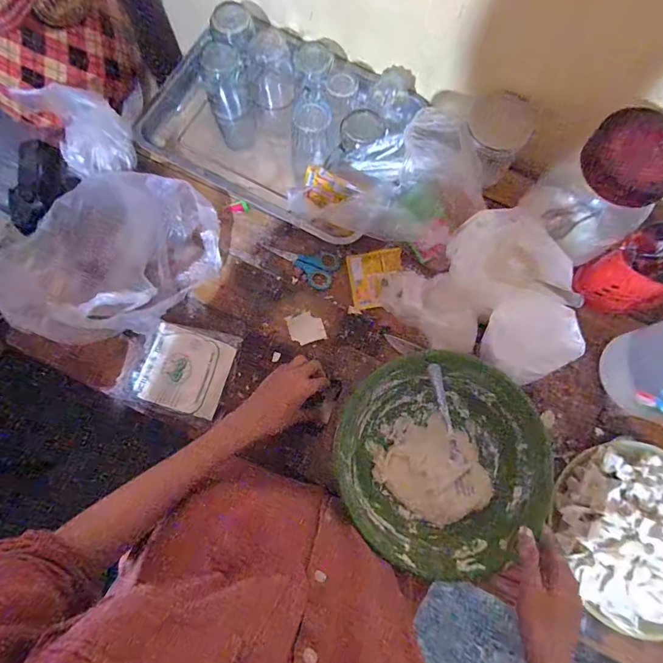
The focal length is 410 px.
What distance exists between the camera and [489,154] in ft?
1.908

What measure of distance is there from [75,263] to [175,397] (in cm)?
25.5

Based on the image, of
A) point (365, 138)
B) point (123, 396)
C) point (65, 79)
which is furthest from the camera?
point (65, 79)

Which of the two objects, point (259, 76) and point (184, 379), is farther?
point (259, 76)

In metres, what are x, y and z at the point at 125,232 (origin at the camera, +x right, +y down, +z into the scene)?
(-0.307, -0.148, 0.619)

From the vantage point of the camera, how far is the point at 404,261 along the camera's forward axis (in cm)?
61.9

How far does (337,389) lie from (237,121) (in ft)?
1.582

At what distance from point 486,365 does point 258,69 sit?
0.565m

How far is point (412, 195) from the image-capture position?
1.878 feet

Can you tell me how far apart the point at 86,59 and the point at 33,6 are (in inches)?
3.70

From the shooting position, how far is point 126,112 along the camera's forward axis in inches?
29.01

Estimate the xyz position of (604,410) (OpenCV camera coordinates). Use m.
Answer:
(0.377, 0.109, 0.571)

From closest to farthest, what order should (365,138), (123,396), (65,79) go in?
(123,396)
(365,138)
(65,79)

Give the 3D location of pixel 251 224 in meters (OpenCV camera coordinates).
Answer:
(-0.122, -0.163, 0.635)

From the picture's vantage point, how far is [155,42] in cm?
75.8

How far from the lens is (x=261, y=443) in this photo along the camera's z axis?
0.478 meters

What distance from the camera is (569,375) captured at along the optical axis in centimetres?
58.9

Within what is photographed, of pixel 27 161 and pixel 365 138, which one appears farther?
pixel 27 161

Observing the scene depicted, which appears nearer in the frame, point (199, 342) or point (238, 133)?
point (199, 342)

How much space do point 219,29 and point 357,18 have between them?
209 mm

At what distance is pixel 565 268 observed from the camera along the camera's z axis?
1.655 feet

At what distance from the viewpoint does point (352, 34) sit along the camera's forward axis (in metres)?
0.621

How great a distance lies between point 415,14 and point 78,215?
566 mm
